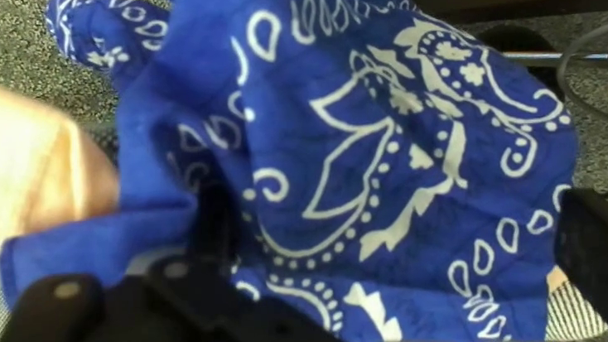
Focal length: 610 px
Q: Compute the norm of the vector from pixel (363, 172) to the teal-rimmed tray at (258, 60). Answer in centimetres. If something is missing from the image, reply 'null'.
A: null
